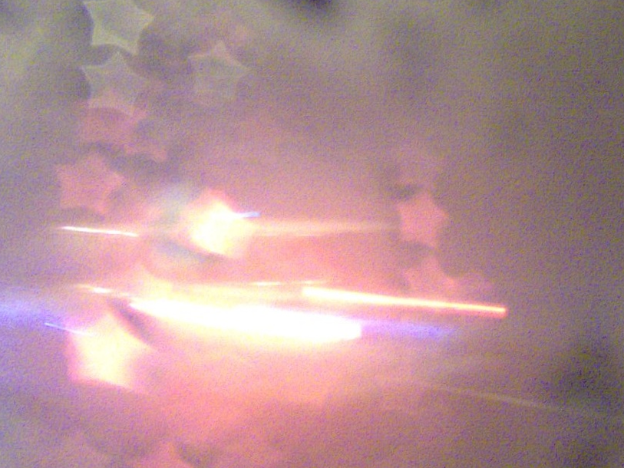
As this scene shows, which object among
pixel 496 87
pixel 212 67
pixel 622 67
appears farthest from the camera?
pixel 212 67

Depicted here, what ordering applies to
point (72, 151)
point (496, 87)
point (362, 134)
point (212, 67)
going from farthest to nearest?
1. point (72, 151)
2. point (212, 67)
3. point (362, 134)
4. point (496, 87)

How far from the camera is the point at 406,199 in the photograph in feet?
31.0

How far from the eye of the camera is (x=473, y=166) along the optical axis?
8.56m

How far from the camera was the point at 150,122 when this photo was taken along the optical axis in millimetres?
14054

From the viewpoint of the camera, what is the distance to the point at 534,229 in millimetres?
7859

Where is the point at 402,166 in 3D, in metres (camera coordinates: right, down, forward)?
(1.13, -0.81, 9.45)

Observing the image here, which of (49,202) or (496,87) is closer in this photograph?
(496,87)

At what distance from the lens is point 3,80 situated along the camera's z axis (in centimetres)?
1905

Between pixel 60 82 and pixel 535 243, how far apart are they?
14.1 meters

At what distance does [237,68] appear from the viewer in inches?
462

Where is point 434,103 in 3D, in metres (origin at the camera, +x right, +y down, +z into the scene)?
(1.45, -1.48, 8.85)

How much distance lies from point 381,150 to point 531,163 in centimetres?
235

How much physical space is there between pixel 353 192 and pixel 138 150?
573cm

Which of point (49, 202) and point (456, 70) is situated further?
point (49, 202)

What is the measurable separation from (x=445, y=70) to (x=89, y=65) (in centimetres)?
829

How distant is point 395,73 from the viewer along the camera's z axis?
30.4 ft

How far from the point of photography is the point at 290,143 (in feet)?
36.6

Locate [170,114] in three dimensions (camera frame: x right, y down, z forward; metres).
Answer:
(-2.30, -1.96, 13.53)

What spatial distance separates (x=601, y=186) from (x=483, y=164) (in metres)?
1.55

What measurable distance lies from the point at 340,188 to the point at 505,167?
279cm

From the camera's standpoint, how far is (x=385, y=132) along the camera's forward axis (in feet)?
31.7

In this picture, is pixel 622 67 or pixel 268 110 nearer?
pixel 622 67
